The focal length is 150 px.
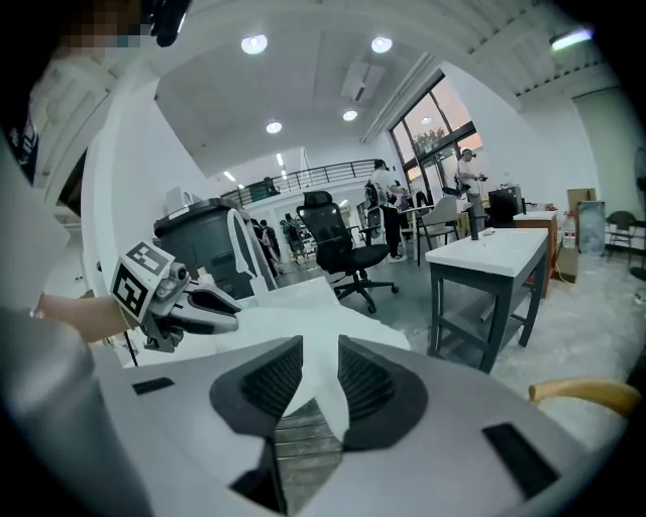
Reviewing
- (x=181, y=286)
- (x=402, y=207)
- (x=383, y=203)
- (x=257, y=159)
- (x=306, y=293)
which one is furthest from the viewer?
(x=257, y=159)

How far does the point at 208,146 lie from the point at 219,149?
435 mm

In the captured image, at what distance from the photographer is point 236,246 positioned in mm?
336

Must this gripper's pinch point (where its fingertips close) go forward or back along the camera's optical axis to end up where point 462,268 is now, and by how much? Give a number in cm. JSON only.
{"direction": "forward", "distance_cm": 35.0}

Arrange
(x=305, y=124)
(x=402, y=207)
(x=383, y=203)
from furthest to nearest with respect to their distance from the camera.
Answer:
(x=305, y=124)
(x=402, y=207)
(x=383, y=203)

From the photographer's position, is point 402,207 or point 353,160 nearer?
point 402,207

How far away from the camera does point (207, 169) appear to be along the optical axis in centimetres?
475.5

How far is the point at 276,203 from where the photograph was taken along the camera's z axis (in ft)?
17.936

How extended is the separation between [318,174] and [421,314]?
625.0cm

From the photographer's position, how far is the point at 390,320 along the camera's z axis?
3.259ft

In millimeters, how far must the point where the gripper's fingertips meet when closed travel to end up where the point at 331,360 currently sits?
128

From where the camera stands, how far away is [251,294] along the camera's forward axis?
2.554 feet

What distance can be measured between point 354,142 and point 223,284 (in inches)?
294.26

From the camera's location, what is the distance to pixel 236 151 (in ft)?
15.252

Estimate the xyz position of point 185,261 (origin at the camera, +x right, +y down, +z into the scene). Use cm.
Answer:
(-73.4, -0.7, 65.6)

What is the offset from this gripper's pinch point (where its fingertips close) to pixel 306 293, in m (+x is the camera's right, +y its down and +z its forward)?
(-0.051, 0.061, 0.444)

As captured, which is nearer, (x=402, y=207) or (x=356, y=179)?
(x=402, y=207)

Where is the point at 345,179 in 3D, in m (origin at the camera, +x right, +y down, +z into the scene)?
(0.973, -3.451, 5.831)

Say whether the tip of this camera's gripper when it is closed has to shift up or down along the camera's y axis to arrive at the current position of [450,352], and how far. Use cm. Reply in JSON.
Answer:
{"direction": "down", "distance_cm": 46.9}

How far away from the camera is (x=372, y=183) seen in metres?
1.904

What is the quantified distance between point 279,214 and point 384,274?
4816 millimetres

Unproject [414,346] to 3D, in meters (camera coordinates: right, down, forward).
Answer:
(0.565, 0.519, 0.784)

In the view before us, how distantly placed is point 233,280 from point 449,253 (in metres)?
1.038

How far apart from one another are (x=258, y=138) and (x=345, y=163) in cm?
355.1

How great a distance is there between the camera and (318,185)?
5.733 meters

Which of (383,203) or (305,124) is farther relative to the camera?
(305,124)

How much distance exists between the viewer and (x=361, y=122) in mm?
4835
